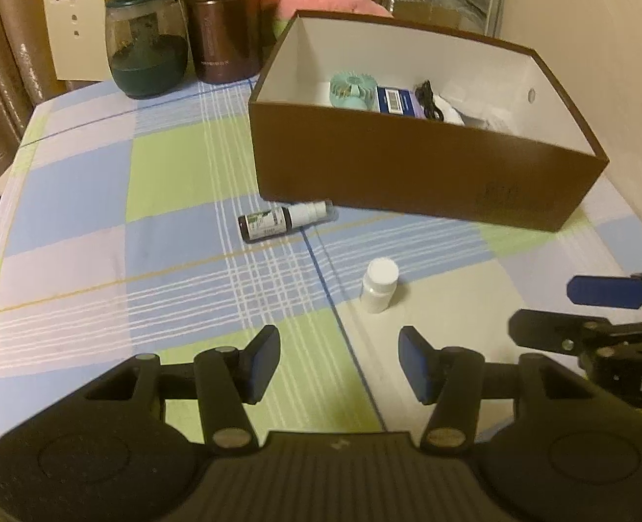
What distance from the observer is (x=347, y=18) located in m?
0.401

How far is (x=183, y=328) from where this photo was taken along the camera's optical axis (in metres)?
0.288

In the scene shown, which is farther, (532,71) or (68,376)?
(532,71)

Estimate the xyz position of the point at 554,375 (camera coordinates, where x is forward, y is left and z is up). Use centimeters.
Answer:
(7.5, -5.8, -3.0)

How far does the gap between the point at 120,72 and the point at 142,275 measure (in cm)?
32.2

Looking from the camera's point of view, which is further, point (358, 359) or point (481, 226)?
point (481, 226)

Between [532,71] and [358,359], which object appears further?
[532,71]

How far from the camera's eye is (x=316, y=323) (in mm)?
299

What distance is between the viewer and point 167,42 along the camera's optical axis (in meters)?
0.428

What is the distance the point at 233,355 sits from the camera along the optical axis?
0.101m

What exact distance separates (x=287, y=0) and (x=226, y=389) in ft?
1.783

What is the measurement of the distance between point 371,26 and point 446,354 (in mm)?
454

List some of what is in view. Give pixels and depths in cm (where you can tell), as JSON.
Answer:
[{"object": "black cable", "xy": [429, 99]}, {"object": "brown box", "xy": [412, 163], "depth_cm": 30.3}, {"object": "mint fan", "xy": [350, 89], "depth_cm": 42.6}, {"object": "brown canister", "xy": [222, 16], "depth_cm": 40.2}, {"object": "green glass jar", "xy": [146, 48]}, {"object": "white pill bottle", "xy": [378, 284], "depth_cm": 27.0}]

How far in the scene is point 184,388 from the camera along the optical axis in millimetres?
89

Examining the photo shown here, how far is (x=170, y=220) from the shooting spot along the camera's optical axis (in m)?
0.348

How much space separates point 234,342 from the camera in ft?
0.935

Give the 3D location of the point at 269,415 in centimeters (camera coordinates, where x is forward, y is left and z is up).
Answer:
(25.5, 3.9, -11.5)

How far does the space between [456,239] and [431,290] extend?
0.220 ft
